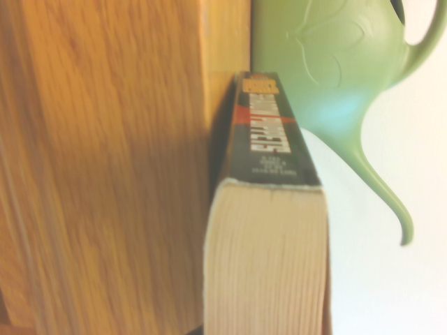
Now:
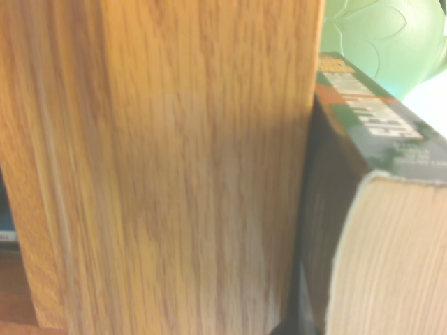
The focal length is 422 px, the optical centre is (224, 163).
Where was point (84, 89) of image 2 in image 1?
[25, 118]
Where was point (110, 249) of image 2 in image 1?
[60, 253]
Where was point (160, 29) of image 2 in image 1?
[78, 69]
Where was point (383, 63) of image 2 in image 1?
[345, 72]
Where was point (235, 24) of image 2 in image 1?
[137, 63]
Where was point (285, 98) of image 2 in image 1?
[185, 121]
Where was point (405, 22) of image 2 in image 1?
[363, 34]
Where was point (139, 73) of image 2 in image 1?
[66, 104]
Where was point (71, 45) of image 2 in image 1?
[11, 83]
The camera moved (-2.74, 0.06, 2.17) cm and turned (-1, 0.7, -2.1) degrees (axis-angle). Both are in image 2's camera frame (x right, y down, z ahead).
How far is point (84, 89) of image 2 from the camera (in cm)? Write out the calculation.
Same point in image 1: (25, 118)
Lens distortion: small
Without the rotation = (25, 118) rotated by (1, -0.7, 2.1) degrees = (20, 103)
Shift in x = 20 - 84 = -64 px
Pixels from centre = 20 - 224 = -204 px
Depth = (focal length * move right - pixels from centre * move ahead) / shift = (422 * (-2.74) - (-204) * 2.17) / (-64) = (-1156.28 - (-442.68)) / (-64) = -713.6 / (-64) = 11.2 cm
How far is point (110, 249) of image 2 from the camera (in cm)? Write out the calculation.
Same point in image 1: (60, 253)
Lens distortion: small
Without the rotation = (60, 253) rotated by (1, -0.7, 2.1) degrees = (52, 240)
Shift in x = 52 - 110 = -58 px
Pixels from centre = 52 - 224 = -172 px
Depth = (focal length * move right - pixels from centre * move ahead) / shift = (422 * (-2.74) - (-172) * 2.17) / (-58) = (-1156.28 - (-373.24)) / (-58) = -783.04 / (-58) = 13.5 cm
